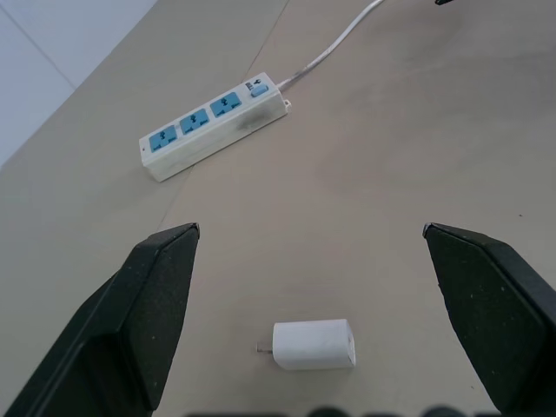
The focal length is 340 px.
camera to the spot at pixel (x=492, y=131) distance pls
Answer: The depth is 0.274m.
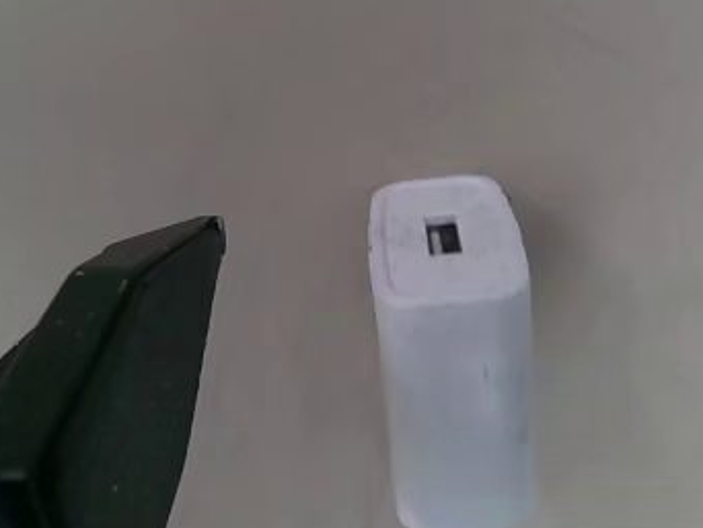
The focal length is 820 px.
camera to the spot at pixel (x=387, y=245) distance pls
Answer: The depth is 0.117m.
